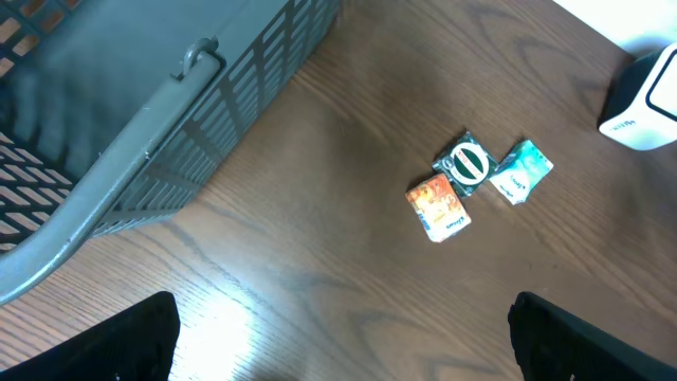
### Do you need to move left to be aligned with the packet seen at (467,163)?
nope

### How deep is the packet seen at (467,163) relative to the fingertips, in the gripper's pointing direction (centimeters)? A rough figure will do.
About 35cm.

### What's the distance from the claw tips to the package seen at (434,200) (centimeters)? A rough figure will do.
About 35cm from the package seen at (434,200).

### how much distance between gripper fingers and the basket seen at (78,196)
Use centimeters. A rough figure will do.
The fingertips are 15cm from the basket.

